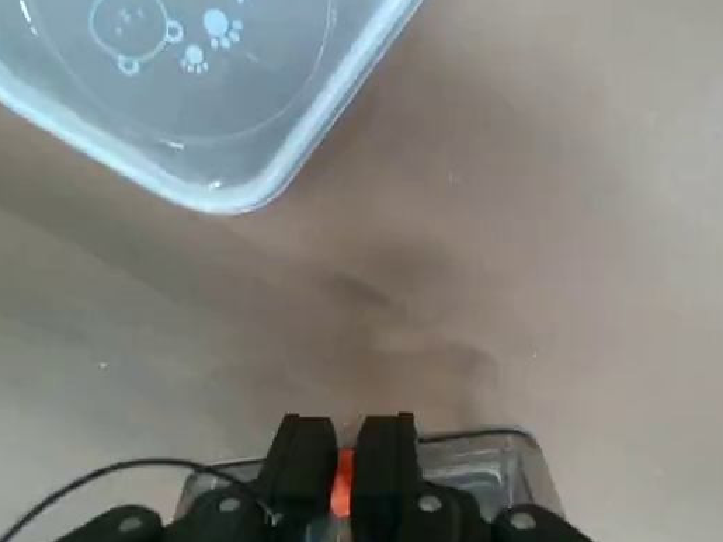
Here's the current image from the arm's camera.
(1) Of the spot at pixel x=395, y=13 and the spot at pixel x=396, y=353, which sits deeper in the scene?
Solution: spot at pixel x=396, y=353
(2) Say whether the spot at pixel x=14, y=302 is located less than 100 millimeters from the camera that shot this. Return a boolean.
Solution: False
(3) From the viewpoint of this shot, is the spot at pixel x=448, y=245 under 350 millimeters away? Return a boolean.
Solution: True
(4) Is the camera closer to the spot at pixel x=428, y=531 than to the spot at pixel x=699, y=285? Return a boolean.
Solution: True
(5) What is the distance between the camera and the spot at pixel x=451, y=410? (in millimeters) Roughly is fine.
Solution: 259
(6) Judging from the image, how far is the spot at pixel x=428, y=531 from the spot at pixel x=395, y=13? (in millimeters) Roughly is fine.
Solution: 144
